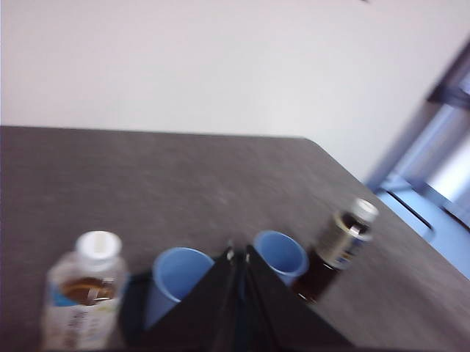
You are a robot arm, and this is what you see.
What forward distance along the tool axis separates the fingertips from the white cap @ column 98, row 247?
0.131 m.
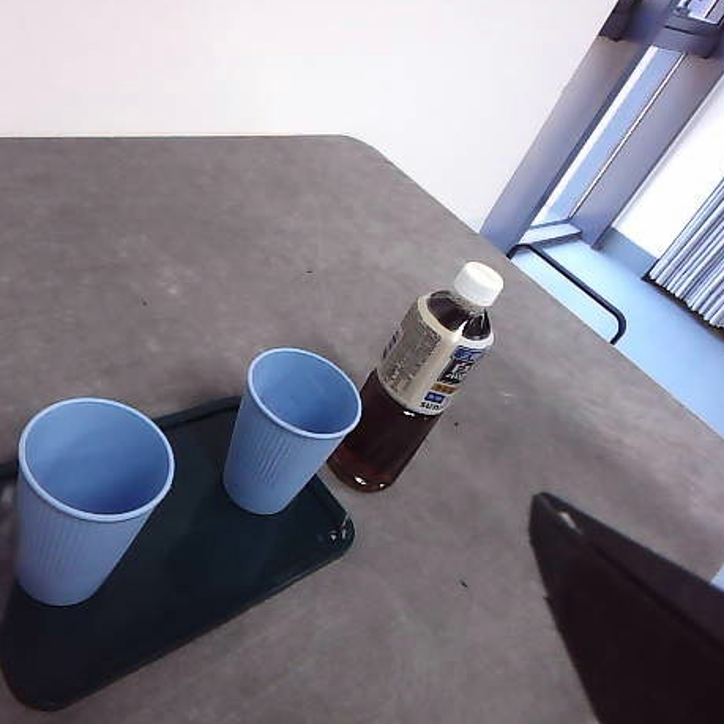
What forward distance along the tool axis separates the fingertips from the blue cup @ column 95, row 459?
0.278 m.
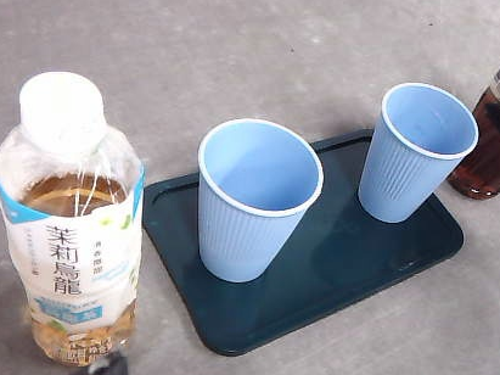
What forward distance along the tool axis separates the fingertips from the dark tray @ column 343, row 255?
0.339 m.
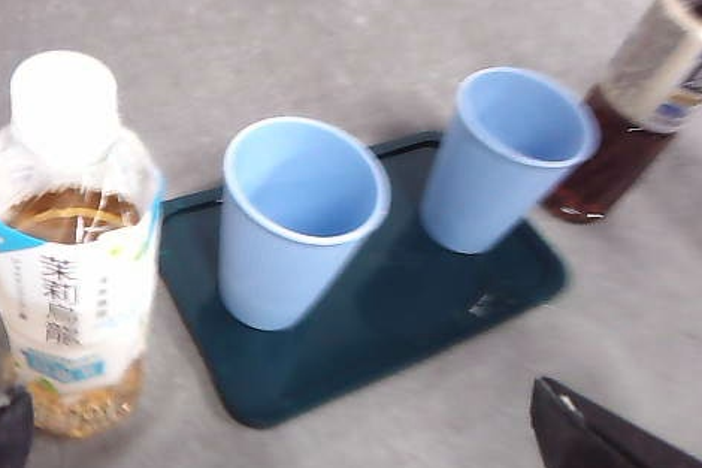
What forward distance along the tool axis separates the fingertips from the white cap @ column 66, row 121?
0.097 m.
